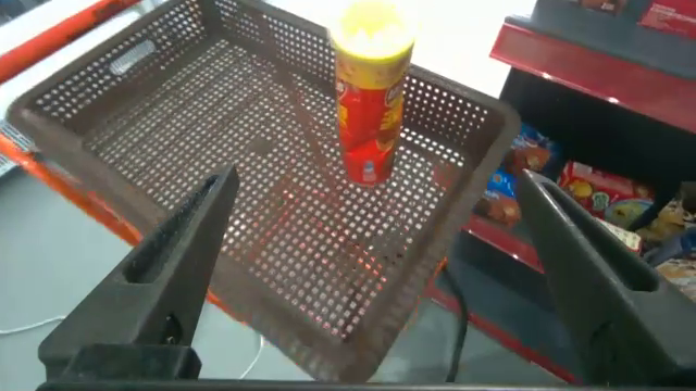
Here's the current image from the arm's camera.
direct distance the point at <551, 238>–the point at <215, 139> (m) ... 0.477
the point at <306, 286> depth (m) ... 0.398
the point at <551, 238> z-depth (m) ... 0.105
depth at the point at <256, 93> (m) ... 0.532
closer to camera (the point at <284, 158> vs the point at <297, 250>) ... point at <297, 250>
